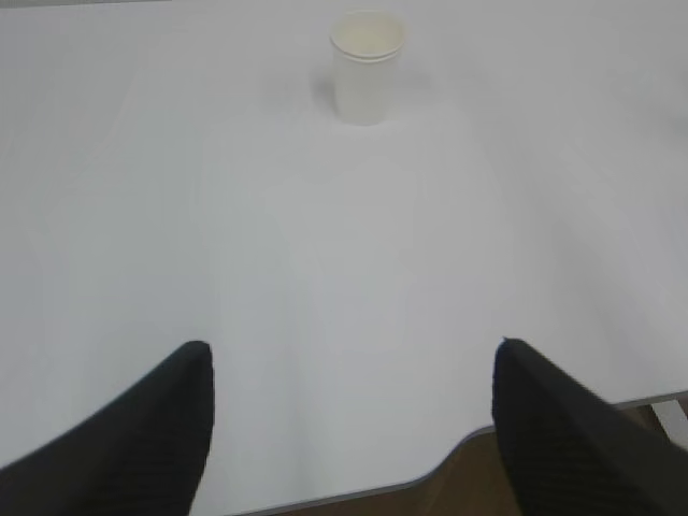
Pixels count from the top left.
Ranking the table at (324, 269) and the spot at (305, 132) by depth, the farther comes out as the spot at (305, 132).
Ranking the spot at (654, 34) and the spot at (639, 286) by depth, the farther comes out as the spot at (654, 34).
Ranking the spot at (156, 389) and the cup at (367, 67) by depth, the farther comes out as the cup at (367, 67).
Ranking the spot at (612, 328) and the spot at (325, 459) by depth, the farther comes out as the spot at (612, 328).
The camera sees the spot at (503, 391) at a depth of 112mm.
The estimated distance from the table at (324, 269) to the spot at (156, 389) is 336mm.
